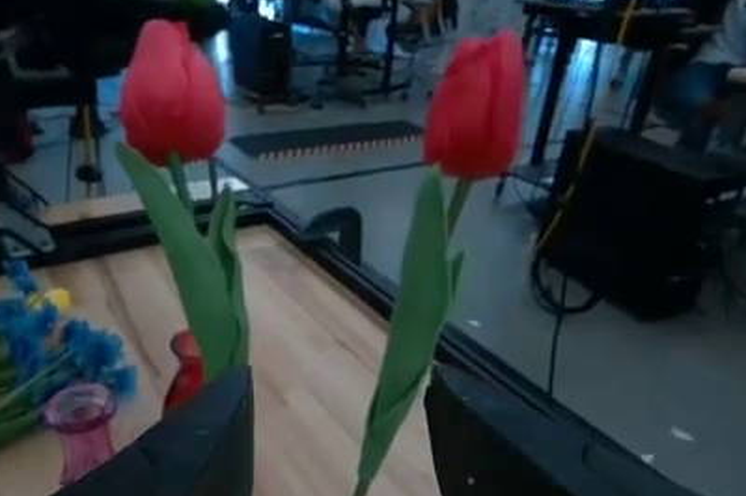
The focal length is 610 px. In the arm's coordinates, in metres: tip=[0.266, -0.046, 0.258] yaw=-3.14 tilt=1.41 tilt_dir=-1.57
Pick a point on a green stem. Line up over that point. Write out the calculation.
Green stem: pixel (174, 159)
Going straight down, the gripper lands: below the image
Gap right in the image: about -0.047 m
Gap up in the image: about 0.093 m
Image right, in the arm's axes = (cos(yaw), sin(yaw)) = (cos(-3.14), sin(-3.14)) = (-1.000, -0.002)
Image up, in the arm's axes = (-sin(yaw), cos(yaw)) = (0.002, -1.000)
Move = gap right * image right + gap up * image up = -0.047 * (-1.000, -0.002) + 0.093 * (0.002, -1.000) = (0.047, -0.093) m
New position = tip + move = (0.266, -0.046) + (0.047, -0.093) = (0.313, -0.139) m
Length of the move = sqrt(0.047^2 + (-0.093)^2) = 0.104 m
Lined up before moving (within 0.02 m)? 0.104 >= 0.02, so no
